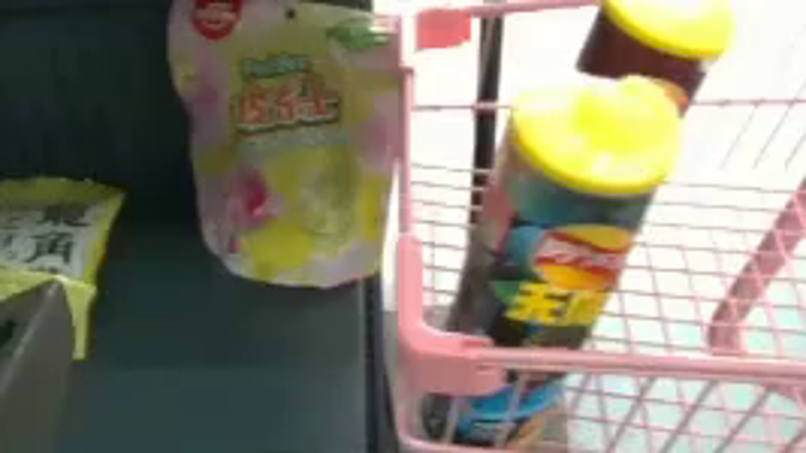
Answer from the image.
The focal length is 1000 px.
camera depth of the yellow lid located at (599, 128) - 0.386 m
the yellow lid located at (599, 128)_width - 0.064 m
